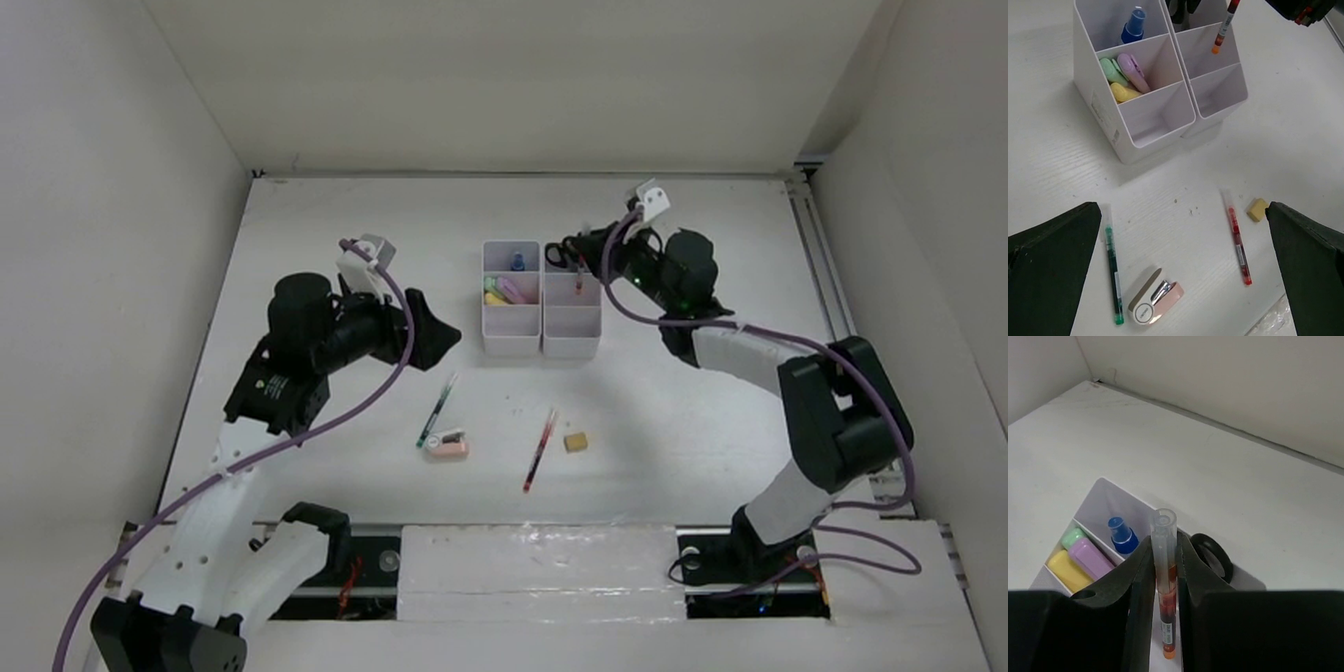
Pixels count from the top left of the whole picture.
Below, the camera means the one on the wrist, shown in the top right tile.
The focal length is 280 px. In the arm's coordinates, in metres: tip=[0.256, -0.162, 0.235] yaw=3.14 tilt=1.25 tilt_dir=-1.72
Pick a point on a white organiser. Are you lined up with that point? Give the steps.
White organiser: at (1106, 119)
Going straight down, the gripper lands at: (1119, 245)
Gap right in the image ≈ -0.033 m
Gap up in the image ≈ 0.146 m
Image right, in the arm's axes = (cos(yaw), sin(yaw)) = (cos(3.14), sin(3.14)) = (-1.000, 0.002)
Image up, in the arm's axes = (-sin(yaw), cos(yaw)) = (-0.002, -1.000)
Move = gap right * image right + gap up * image up = -0.033 * (-1.000, 0.002) + 0.146 * (-0.002, -1.000) = (0.033, -0.146) m
Target = tip + move = (0.256, -0.162) + (0.033, -0.146) = (0.289, -0.308) m
Length of the move = sqrt(0.033^2 + (-0.146)^2) = 0.150 m
Lined up (within 0.02 m)? 0.150 >= 0.02, so no
